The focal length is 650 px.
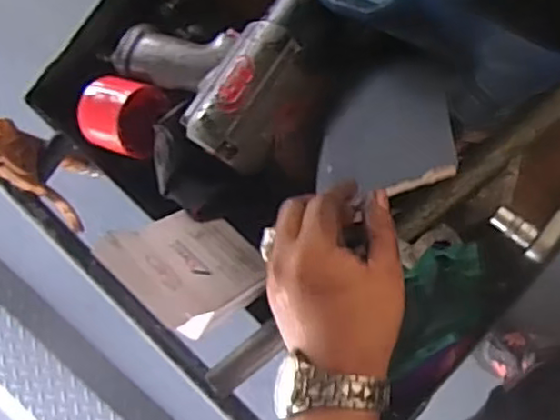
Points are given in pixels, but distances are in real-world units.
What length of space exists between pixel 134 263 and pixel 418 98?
0.789 feet

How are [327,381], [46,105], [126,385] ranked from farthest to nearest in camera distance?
[126,385] > [46,105] > [327,381]

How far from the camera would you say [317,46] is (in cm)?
54.7

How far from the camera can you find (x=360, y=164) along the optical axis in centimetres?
47.8

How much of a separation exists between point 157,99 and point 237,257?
16.9 centimetres

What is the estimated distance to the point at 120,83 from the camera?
0.600m

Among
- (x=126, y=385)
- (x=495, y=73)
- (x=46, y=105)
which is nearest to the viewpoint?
(x=495, y=73)

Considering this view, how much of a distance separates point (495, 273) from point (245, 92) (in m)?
0.253

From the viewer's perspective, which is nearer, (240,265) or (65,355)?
(240,265)

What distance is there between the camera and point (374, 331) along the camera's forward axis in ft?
1.291

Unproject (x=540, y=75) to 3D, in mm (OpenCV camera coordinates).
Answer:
(186, -96, 445)

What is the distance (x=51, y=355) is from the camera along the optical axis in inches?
64.77

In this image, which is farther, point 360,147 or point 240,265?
point 240,265

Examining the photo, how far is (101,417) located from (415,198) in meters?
1.288

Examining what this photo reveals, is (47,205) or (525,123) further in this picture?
(47,205)

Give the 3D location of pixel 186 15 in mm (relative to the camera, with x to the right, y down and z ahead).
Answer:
(-83, -179, 618)

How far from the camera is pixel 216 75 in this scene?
1.791ft

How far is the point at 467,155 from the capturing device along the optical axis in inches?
20.05

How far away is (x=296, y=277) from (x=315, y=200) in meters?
0.054

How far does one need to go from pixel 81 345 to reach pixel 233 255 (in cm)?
119.9

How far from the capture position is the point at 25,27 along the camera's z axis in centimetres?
164.2

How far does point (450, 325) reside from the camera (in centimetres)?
54.4

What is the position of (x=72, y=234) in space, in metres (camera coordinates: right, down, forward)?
(-0.199, 0.023, 0.679)
